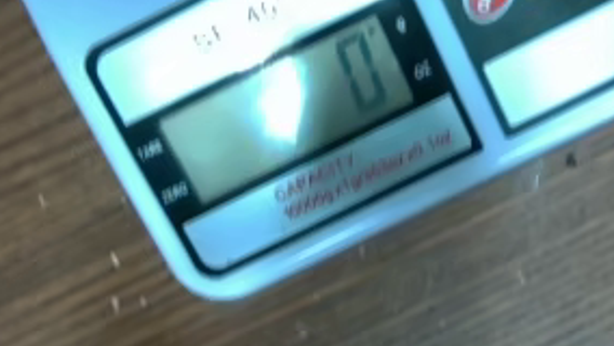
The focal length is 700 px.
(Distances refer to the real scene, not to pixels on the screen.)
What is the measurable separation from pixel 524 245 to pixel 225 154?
0.074 meters

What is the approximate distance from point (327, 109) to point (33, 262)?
84 millimetres

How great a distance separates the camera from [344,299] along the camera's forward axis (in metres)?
0.171

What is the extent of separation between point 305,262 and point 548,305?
6.0 cm

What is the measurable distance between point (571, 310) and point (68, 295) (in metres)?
0.123

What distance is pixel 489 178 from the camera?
0.499 feet

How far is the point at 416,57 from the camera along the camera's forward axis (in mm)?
148

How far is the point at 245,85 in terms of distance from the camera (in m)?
0.151

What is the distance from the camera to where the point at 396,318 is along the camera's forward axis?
0.170m

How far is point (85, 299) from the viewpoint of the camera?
179mm

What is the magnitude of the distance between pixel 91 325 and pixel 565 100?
12.5cm

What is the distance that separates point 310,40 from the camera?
0.488 ft

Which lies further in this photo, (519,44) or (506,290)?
(506,290)

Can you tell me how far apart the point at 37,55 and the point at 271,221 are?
7.1cm

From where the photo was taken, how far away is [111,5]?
15.0 centimetres

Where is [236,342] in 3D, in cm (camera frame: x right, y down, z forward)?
(-1.7, 4.1, 17.5)

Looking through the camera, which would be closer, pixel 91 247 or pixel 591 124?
pixel 591 124

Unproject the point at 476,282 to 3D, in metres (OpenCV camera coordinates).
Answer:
(0.041, 0.026, 0.167)

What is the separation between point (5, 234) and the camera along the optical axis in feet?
0.590

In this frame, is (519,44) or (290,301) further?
(290,301)

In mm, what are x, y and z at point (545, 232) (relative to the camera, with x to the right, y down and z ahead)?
(58, 14, 164)
